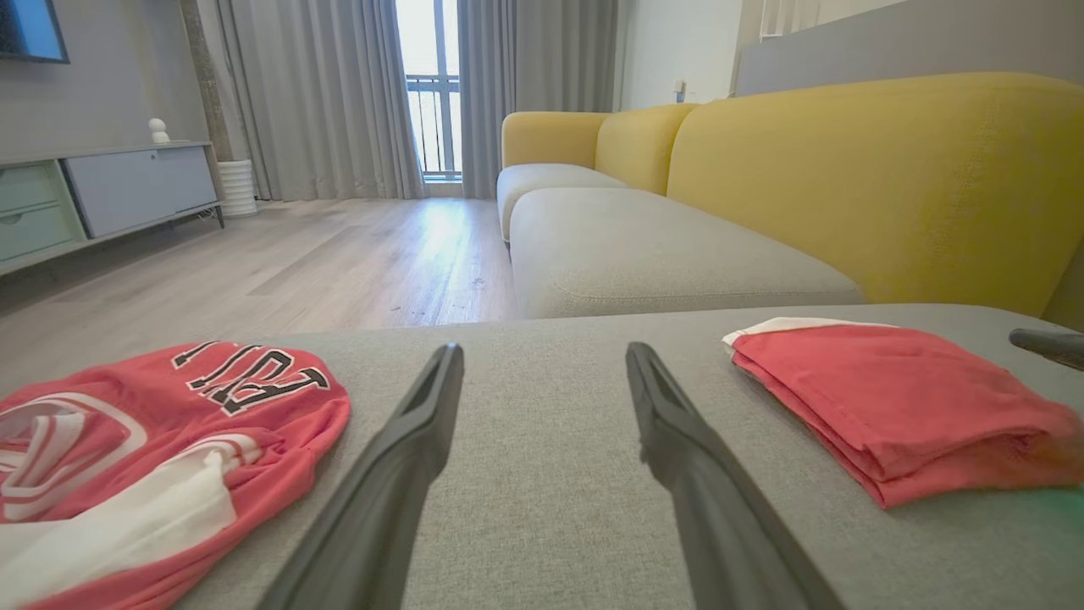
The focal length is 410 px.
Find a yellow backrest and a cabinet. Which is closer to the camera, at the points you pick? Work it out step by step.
Yellow backrest: at (848, 169), depth ≈ 78.1 cm
Cabinet: at (141, 181), depth ≈ 186.4 cm
Compare the depths: 78.1 < 186.4
Answer: yellow backrest
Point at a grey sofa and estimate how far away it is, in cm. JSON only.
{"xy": [643, 255], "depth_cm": 72.9}
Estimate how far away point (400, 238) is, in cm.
233.0
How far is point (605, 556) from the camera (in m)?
0.194
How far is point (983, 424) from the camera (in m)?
0.217
